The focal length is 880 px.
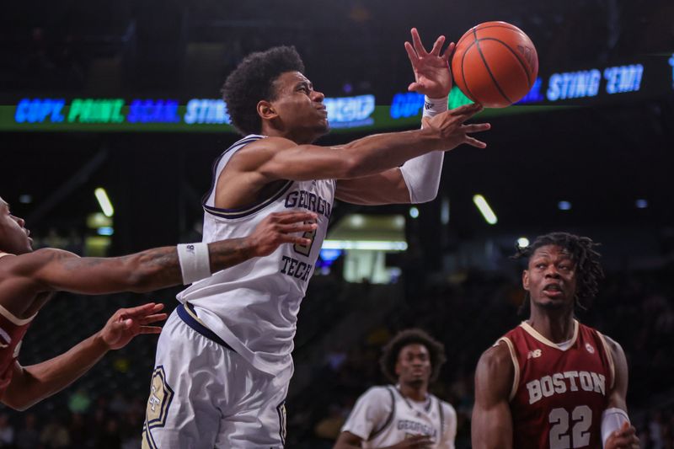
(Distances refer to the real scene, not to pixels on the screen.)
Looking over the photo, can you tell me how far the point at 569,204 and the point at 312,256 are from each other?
70.2 ft

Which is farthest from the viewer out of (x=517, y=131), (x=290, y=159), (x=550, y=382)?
(x=517, y=131)

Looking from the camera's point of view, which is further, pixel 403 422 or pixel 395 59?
pixel 395 59

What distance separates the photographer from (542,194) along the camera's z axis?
23.0 metres

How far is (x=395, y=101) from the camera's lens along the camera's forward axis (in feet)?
48.8

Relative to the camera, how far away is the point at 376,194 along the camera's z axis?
414cm

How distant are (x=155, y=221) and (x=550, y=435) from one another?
14112 millimetres

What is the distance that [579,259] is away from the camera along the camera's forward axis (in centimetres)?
478

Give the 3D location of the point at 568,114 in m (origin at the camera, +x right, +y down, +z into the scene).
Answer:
(3.72, -1.78, 14.14)

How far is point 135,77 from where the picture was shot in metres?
16.7

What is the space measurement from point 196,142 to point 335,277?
454 cm

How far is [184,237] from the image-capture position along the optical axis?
18.3 meters

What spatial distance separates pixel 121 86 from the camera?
1678 centimetres

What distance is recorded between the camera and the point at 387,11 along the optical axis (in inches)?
666

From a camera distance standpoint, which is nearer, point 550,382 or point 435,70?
point 435,70

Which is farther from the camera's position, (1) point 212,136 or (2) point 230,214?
(1) point 212,136

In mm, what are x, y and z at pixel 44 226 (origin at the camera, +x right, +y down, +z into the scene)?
(-8317, 48, 24969)

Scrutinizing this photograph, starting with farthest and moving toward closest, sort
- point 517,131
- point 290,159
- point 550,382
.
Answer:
1. point 517,131
2. point 550,382
3. point 290,159

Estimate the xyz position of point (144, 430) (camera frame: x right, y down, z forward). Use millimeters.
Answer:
(-752, 807, 3436)

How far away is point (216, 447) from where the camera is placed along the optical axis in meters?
3.38

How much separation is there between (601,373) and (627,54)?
9.90 meters

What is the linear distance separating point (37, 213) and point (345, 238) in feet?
39.7

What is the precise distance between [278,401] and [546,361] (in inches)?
66.3
